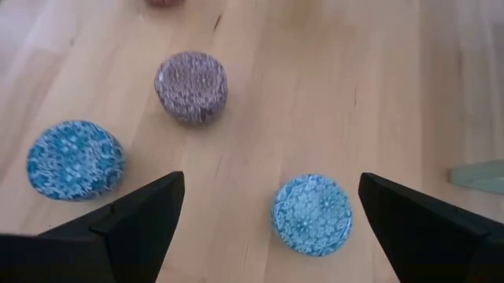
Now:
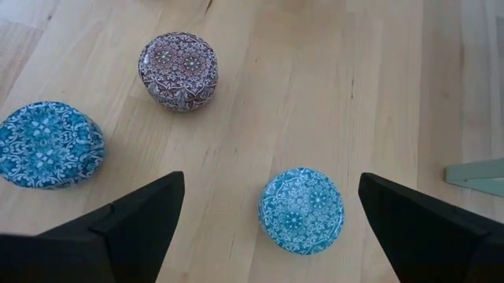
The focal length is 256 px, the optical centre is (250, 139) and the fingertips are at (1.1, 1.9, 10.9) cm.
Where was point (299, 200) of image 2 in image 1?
[309, 204]
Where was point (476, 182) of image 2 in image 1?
[480, 182]
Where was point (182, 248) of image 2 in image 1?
[199, 255]
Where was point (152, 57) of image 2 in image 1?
[167, 76]
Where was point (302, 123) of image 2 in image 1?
[309, 131]
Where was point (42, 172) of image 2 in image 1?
[71, 185]
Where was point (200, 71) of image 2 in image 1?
[211, 88]
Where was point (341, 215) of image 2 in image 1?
[349, 218]
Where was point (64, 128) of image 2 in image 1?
[89, 144]
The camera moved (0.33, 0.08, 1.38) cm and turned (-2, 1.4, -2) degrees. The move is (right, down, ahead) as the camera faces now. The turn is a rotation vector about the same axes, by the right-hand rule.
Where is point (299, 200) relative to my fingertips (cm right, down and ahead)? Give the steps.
In image 1: (309, 204)
Lens distortion: small
Without the rotation = (309, 204) rotated by (2, -1.4, 2) degrees = (300, 196)
Parallax in y = 196 - 200 = -4 px, too small to triangulate
Estimated depth ≈ 18.3 cm
Right of the camera = (x - centre x) · depth / focal length = (299 - 250) · 18.3 / 256 = 3.5 cm
Down from the camera = (y - centre y) · depth / focal length = (200 - 139) · 18.3 / 256 = 4.4 cm
Offset = (right, down, depth) - fingertips = (3.5, 4.4, 18.3) - (1.1, 1.9, 10.9) = (2.4, 2.5, 7.4) cm
Would the fingertips close on that exact spot? no
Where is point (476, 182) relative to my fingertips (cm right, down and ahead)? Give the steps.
In image 1: (480, 182)
Lens distortion: small, but the shift is too small to rely on once the turn is undone
Estimated depth ≈ 24.7 cm
Right of the camera ≈ 22.0 cm
Down from the camera ≈ 4.2 cm
Offset = (right, down, depth) - fingertips = (22.0, 4.2, 24.7) - (1.1, 1.9, 10.9) = (20.9, 2.3, 13.8) cm
Would the fingertips close on that exact spot? no
